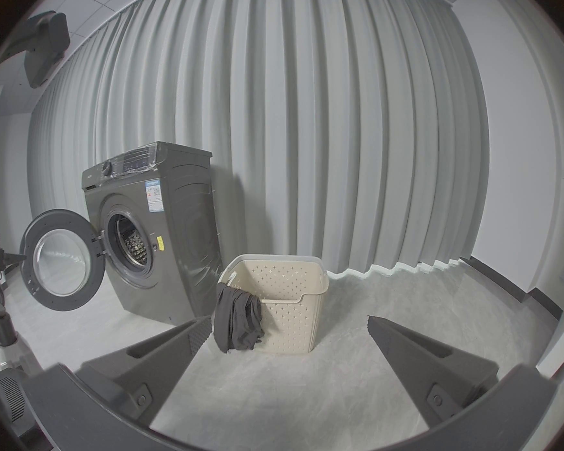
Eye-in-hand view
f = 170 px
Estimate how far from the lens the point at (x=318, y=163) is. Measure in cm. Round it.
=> 96 cm
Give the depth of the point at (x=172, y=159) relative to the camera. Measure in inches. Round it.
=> 21 in
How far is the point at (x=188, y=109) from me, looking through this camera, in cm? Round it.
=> 87 cm
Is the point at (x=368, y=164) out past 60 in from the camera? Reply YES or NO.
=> NO
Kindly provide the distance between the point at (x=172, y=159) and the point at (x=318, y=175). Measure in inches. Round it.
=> 30 in
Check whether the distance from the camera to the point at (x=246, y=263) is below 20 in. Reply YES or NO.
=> NO
